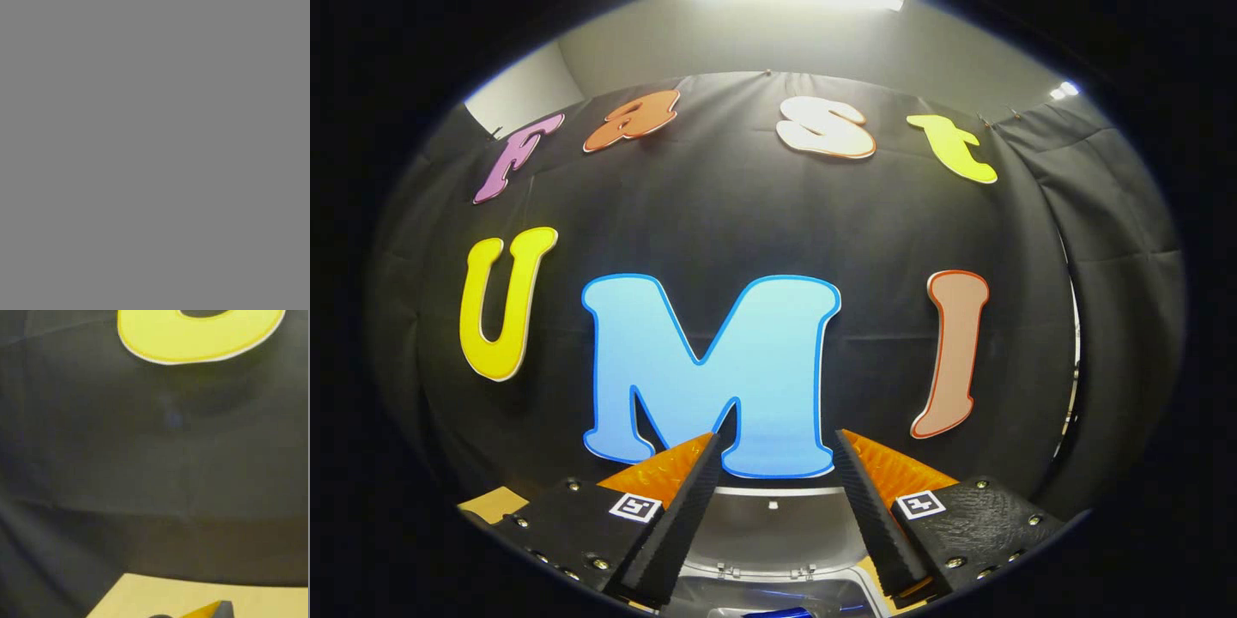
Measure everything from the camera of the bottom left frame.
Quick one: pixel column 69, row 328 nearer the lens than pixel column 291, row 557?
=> Nope
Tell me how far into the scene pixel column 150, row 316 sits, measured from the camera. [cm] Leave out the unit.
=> 48.7
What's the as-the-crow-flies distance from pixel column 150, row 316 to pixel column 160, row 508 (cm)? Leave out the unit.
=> 37.7
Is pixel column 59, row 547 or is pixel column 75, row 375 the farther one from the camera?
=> pixel column 59, row 547
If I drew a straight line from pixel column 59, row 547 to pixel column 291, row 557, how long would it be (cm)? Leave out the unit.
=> 54.9
